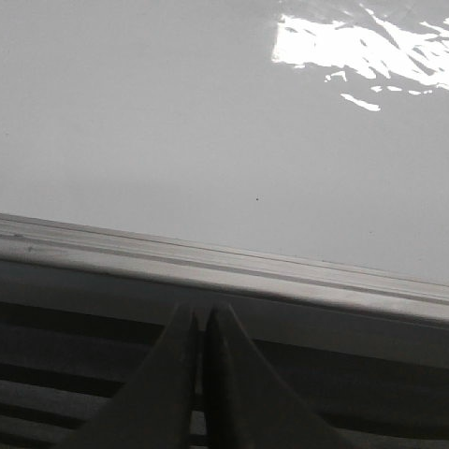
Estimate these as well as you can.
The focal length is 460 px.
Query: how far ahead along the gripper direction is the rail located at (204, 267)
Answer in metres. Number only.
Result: 0.084
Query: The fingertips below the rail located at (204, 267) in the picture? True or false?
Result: true
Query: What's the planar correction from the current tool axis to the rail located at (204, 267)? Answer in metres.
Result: right: 0.001, then down: 0.025
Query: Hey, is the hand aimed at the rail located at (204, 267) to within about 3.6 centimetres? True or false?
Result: true
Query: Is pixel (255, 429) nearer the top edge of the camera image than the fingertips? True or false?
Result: false
